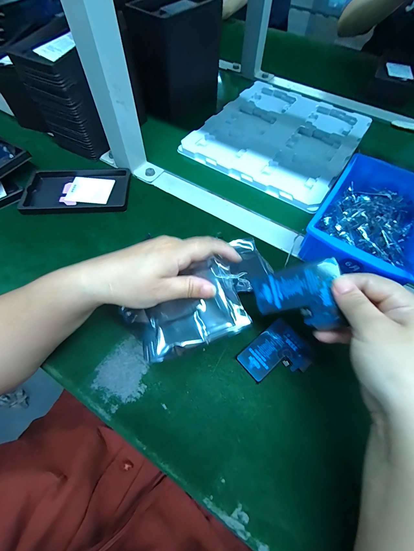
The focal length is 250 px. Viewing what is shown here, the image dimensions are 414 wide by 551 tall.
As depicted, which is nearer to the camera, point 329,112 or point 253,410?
point 253,410

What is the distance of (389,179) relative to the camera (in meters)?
0.383

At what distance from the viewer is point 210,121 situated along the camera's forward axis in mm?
514

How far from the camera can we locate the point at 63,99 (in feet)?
1.199

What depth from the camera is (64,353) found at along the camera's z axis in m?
0.282

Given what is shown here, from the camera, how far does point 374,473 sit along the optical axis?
6.64 inches

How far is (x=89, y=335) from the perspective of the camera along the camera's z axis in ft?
0.964

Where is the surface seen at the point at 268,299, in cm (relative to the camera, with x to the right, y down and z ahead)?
(5.7, 2.3, 23.2)

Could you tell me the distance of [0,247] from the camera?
358 millimetres

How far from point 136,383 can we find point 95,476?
9.4cm

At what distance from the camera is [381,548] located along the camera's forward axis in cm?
15.8

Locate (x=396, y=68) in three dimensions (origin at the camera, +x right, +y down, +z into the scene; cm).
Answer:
(46.2, -50.7, 61.0)

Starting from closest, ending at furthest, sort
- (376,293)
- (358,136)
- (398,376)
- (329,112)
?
(398,376)
(376,293)
(358,136)
(329,112)

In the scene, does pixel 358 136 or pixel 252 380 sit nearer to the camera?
pixel 252 380

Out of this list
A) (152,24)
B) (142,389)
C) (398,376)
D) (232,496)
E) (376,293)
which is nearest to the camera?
(398,376)

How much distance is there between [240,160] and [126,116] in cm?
19.9

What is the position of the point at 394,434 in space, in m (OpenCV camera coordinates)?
(0.115, 0.097, 0.153)

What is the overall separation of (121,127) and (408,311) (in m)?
0.410

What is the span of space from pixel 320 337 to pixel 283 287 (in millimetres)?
56

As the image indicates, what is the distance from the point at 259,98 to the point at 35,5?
0.661 m

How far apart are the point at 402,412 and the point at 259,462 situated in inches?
5.63

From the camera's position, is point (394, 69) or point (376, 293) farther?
point (394, 69)

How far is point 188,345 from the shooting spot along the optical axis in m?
0.229
